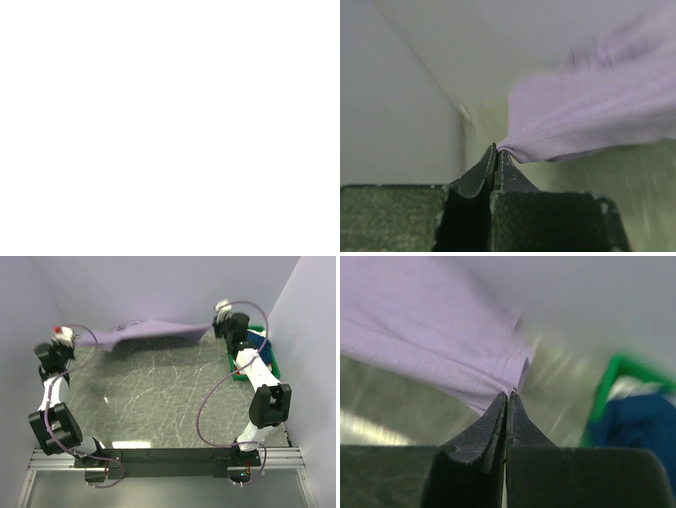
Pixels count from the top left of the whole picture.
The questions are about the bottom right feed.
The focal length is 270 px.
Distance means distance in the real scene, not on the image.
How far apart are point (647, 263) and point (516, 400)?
0.800 feet

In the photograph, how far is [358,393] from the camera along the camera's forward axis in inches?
15.61

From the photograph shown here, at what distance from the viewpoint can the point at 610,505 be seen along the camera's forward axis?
0.098 feet

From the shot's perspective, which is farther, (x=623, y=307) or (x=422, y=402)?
(x=422, y=402)

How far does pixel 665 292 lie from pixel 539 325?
0.194m

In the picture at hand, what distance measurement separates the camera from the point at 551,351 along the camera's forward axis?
48.2 centimetres

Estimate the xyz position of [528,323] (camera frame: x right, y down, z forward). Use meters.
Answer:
(0.034, -0.098, 0.444)

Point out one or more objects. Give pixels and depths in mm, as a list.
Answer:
- navy t-shirt (654, 436): 363 mm
- green bin (601, 392): 411 mm

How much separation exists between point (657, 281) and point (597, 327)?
113 mm

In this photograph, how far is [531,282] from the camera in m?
0.364

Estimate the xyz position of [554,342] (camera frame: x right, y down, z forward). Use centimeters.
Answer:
(8.2, -6.9, 46.1)

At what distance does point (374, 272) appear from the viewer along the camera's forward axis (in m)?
0.384

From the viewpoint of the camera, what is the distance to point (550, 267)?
1.084 ft

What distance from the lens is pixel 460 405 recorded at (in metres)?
0.419

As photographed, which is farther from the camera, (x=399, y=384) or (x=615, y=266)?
(x=399, y=384)

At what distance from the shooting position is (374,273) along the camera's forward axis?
38.4cm

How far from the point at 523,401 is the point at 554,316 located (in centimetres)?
14.5

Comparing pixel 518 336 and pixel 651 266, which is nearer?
pixel 651 266
